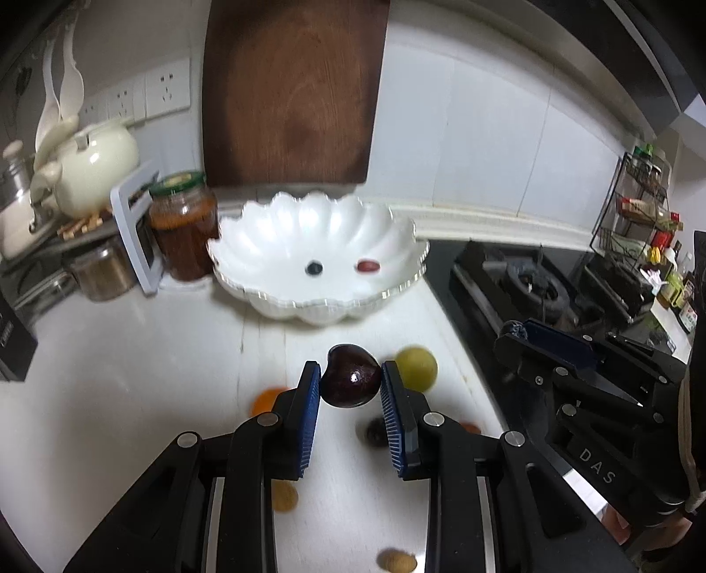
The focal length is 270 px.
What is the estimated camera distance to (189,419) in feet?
0.677

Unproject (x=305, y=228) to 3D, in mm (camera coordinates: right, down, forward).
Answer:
(-74, -119, 439)

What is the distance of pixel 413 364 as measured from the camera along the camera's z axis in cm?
23.4

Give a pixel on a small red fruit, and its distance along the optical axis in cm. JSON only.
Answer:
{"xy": [369, 266], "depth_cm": 37.4}

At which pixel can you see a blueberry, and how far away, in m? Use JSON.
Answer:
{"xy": [313, 268], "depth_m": 0.361}

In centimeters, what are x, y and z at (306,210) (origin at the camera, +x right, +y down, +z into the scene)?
(-7.3, -15.0, 43.9)

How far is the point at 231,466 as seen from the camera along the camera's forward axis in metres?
0.053

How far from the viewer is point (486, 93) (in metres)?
0.350

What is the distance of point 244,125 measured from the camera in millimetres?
321

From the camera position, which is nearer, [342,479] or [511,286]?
[342,479]

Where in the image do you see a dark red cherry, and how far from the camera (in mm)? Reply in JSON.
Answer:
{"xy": [351, 382], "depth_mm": 113}

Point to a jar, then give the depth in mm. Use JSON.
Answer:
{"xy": [185, 229], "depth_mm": 290}

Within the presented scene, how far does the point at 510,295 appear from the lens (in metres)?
0.338

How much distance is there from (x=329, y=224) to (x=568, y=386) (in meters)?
0.418

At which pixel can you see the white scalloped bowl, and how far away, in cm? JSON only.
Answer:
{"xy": [265, 229], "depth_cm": 40.0}

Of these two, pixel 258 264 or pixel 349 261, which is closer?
pixel 258 264

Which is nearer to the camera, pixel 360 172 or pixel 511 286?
pixel 511 286

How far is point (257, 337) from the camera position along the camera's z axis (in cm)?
29.0

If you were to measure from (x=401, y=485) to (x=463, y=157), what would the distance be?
0.535 m

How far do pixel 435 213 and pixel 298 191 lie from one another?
270 millimetres

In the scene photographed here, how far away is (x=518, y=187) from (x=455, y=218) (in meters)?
0.192

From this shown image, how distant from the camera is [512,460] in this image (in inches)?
2.07
